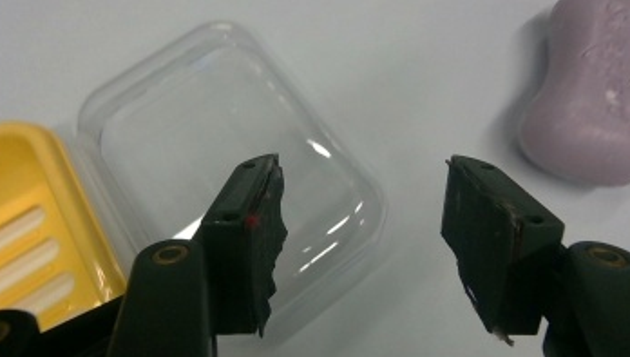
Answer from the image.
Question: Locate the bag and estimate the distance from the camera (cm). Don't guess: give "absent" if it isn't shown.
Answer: absent

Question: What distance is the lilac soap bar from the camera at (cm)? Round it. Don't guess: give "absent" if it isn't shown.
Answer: roughly 15 centimeters

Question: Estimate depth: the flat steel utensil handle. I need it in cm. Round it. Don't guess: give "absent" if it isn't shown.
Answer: absent

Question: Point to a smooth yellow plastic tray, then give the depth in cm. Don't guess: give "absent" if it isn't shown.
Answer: (8, 220), 18 centimeters

